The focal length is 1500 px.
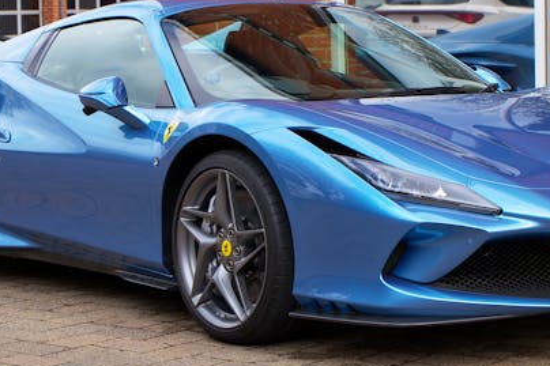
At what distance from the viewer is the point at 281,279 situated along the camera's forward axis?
531cm

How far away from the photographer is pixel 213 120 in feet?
18.4

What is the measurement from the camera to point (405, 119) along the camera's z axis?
556 cm

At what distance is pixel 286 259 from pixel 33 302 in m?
1.76

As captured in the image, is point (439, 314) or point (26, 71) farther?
point (26, 71)

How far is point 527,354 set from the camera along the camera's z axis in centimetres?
533

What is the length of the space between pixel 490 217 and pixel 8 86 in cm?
278

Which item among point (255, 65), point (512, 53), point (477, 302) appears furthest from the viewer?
point (512, 53)

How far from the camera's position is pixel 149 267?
19.7 ft

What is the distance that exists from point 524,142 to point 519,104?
54 cm

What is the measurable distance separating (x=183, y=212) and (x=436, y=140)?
1043 mm

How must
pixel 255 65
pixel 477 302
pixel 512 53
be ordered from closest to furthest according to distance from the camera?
pixel 477 302, pixel 255 65, pixel 512 53

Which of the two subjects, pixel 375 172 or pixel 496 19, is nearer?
pixel 375 172

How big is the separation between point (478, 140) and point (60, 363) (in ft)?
5.57

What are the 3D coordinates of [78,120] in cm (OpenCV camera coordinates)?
(-83, -27, 637)

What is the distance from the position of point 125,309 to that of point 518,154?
196 cm

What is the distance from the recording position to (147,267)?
19.8 feet

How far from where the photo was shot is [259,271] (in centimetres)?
554

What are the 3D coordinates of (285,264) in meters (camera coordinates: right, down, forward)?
(0.04, 0.29, 5.30)

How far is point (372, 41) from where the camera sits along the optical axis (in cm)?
652

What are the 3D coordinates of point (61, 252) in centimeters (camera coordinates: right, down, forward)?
(-92, 30, 652)

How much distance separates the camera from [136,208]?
599 centimetres

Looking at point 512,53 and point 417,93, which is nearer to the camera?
point 417,93
